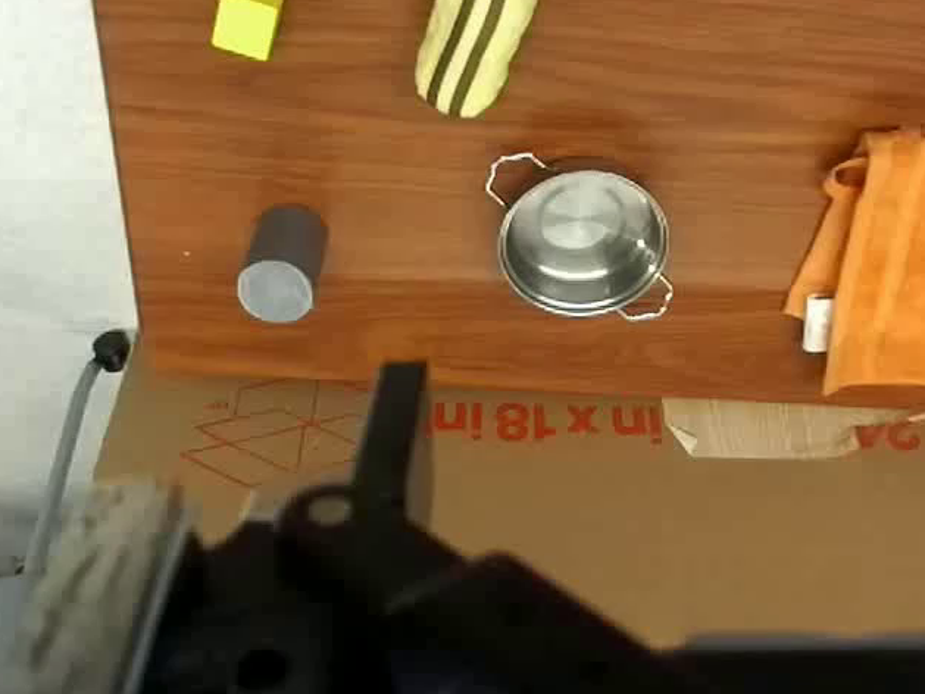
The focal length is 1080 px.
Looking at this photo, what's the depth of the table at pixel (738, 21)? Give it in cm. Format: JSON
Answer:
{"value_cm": 58.3}
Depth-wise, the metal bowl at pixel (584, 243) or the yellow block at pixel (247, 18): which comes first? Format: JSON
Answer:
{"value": "yellow block"}
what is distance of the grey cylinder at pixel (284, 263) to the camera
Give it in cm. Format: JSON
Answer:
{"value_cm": 61.8}
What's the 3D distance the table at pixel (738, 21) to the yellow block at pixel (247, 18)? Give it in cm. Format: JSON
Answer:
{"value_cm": 25.9}
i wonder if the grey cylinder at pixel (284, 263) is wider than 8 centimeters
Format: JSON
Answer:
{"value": false}
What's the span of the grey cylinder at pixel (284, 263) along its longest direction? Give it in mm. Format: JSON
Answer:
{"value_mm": 70}
